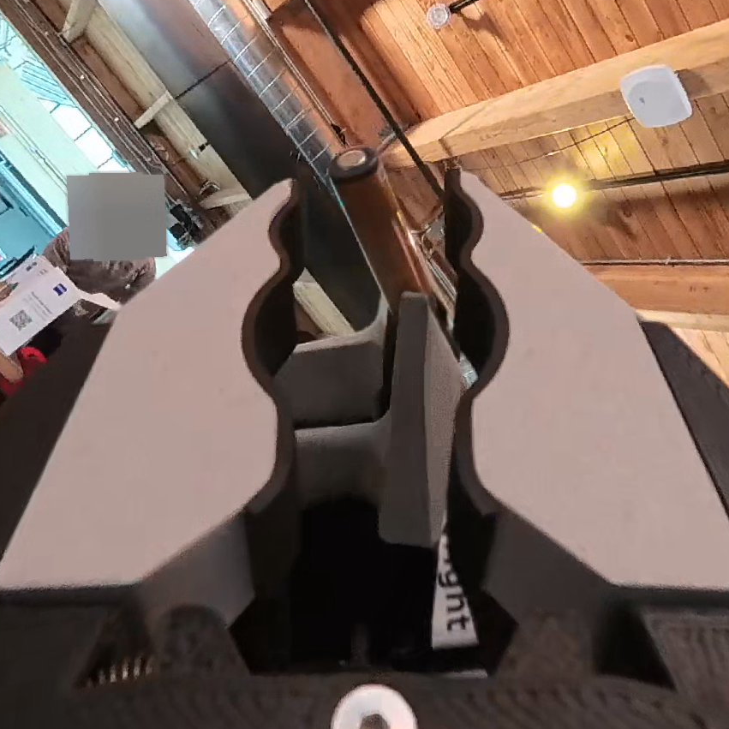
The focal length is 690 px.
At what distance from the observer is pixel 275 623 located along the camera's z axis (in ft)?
0.664

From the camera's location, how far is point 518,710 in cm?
5.5

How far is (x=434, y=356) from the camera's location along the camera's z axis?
0.493ft

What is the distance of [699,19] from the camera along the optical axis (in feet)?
8.534

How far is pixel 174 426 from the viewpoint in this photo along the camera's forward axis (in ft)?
0.265

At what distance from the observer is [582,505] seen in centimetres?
7.2

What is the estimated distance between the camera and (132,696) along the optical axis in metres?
0.056

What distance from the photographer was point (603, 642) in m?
0.069

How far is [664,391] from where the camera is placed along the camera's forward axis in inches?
3.30
